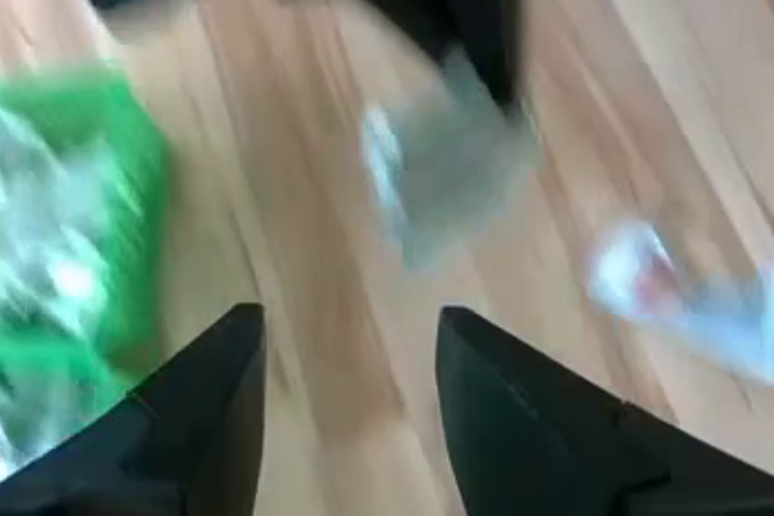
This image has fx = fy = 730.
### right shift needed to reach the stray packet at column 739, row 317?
Yes.

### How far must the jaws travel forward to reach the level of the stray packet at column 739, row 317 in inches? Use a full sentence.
Looking down the gripper's axis, the fingertips are behind the stray packet at column 739, row 317 by 4.8 inches.

